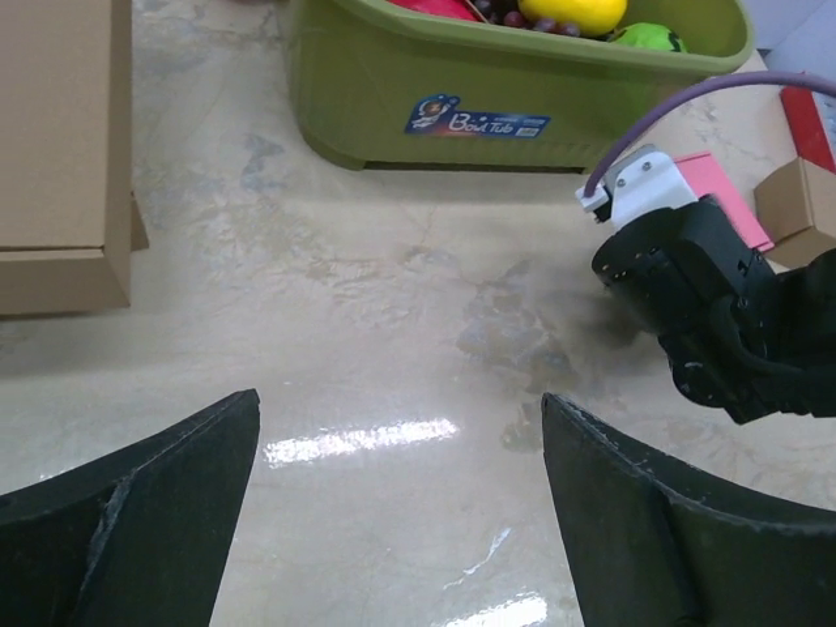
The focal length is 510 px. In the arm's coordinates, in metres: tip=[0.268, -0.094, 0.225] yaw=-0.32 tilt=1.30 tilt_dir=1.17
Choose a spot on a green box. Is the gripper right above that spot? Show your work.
Green box: at (367, 59)
Going straight down, the gripper lands at: (312, 489)
Offset right in the image ≈ -0.004 m
Offset up in the image ≈ 0.242 m
Image right, in the arm's axes = (cos(yaw), sin(yaw)) = (cos(-0.32), sin(-0.32)) = (0.949, -0.315)
Image up, in the arm's axes = (-sin(yaw), cos(yaw)) = (0.315, 0.949)
Move = offset right · image right + offset up · image up = -0.004 · (0.949, -0.315) + 0.242 · (0.315, 0.949) = (0.072, 0.231) m
New position = tip + move = (0.268, -0.094) + (0.072, 0.231) = (0.340, 0.137) m
Distance to move = √(0.072² + 0.231²) = 0.242 m
Lined up (within 0.02 m)? 0.242 ≥ 0.02, so no
